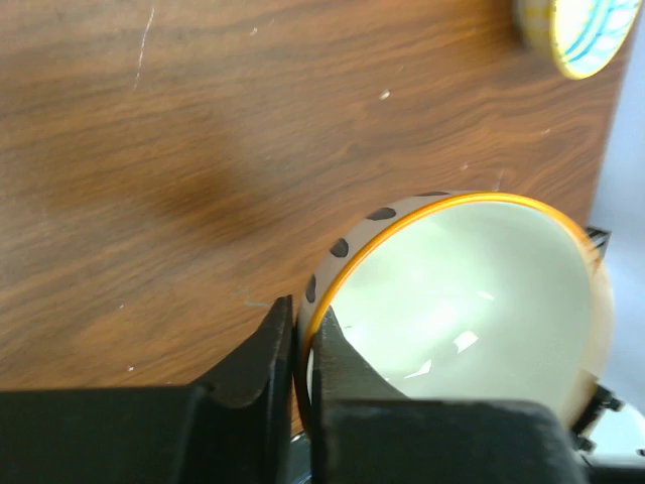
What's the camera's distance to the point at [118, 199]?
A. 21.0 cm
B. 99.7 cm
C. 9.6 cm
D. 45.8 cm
A

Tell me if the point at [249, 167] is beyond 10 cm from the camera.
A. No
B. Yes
B

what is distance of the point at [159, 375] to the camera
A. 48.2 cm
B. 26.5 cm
B

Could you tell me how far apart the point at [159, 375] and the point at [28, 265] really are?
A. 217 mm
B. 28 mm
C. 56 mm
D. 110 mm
D

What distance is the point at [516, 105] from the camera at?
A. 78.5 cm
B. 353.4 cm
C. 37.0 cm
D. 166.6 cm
C

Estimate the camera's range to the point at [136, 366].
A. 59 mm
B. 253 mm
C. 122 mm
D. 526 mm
B

